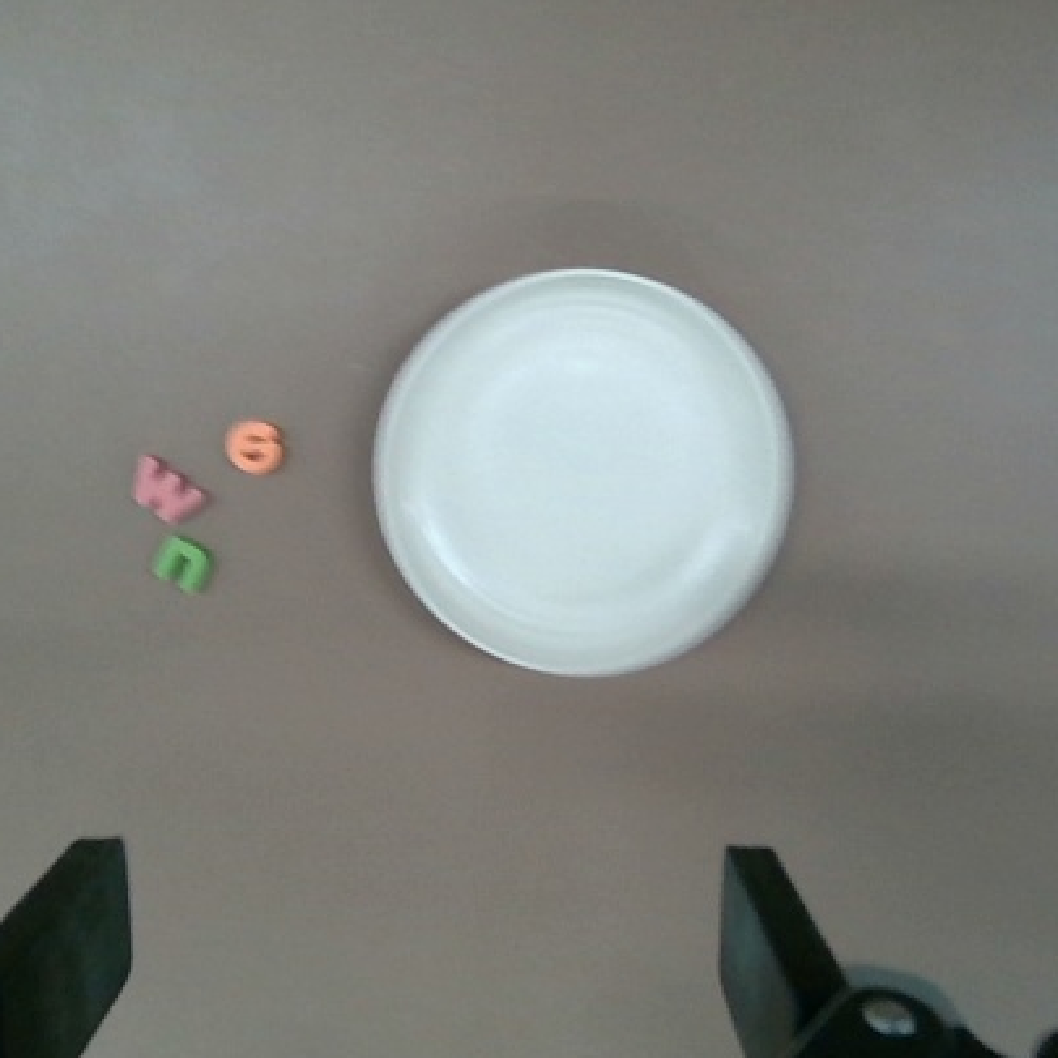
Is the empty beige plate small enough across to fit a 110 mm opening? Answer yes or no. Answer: No
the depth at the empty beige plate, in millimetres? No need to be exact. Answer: About 512 mm
